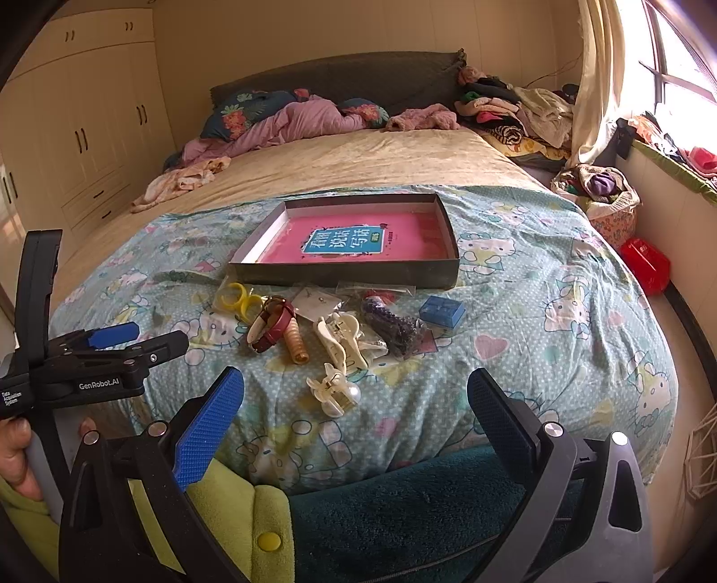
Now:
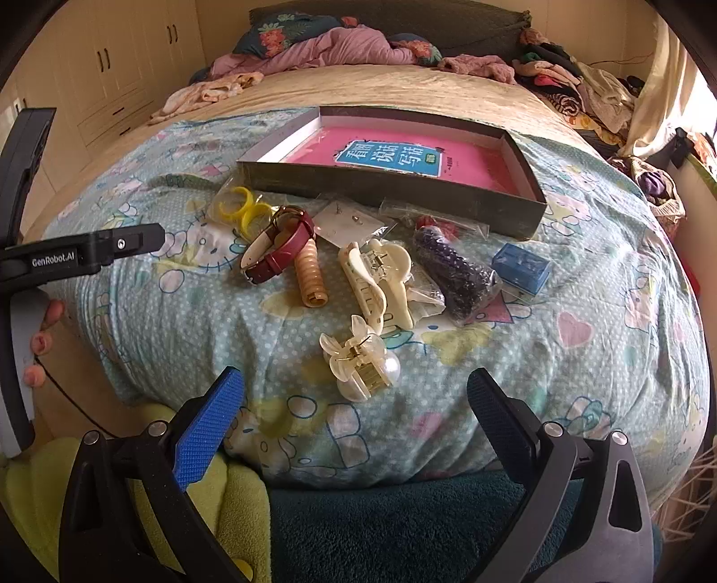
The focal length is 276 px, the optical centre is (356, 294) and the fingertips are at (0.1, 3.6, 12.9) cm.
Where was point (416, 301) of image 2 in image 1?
[367, 349]
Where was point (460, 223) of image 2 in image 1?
[393, 289]
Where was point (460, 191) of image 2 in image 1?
[392, 265]
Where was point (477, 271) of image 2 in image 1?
[405, 322]
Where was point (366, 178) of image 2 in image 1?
[325, 267]
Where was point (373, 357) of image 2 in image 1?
[340, 386]
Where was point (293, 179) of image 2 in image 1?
[273, 274]
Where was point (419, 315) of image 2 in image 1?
[371, 358]
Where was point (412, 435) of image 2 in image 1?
[377, 435]
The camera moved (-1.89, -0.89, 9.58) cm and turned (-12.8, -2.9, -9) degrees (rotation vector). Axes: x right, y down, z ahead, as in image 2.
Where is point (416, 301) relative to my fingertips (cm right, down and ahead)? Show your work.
Same point in image 1: (367, 349)
Lens distortion: small
With the camera's turn undone = (367, 349) rotated by (12.8, 2.9, 9) degrees = (377, 289)
Disparity in x = 377 - 416 = -39 px
Pixels from centre = 377 - 356 = 21 px
Depth = (focal length * move right - pixels from centre * move ahead) / disparity = (276 * (-1.89) - 21 * 9.58) / (-39) = (-521.64 - 201.18) / (-39) = -722.82 / (-39) = 18.5 cm
Right of the camera: about 4.2 cm
Down from the camera: about 0.5 cm
Offset = (right, down, depth) - fingertips = (4.2, 0.5, 18.5) - (0.1, 3.6, 12.9) = (4.1, -3.1, 5.6) cm
Would the fingertips close on that exact spot? no
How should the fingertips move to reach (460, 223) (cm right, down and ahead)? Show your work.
Same point in image 1: (393, 289)
Lens distortion: too large to triangulate
Estimated depth: about 20.4 cm
Right of the camera: about 8.3 cm
Down from the camera: about -5.7 cm
Offset = (right, down, depth) - fingertips = (8.3, -5.7, 20.4) - (0.1, 3.6, 12.9) = (8.2, -9.3, 7.5) cm
Would the fingertips close on that exact spot? no
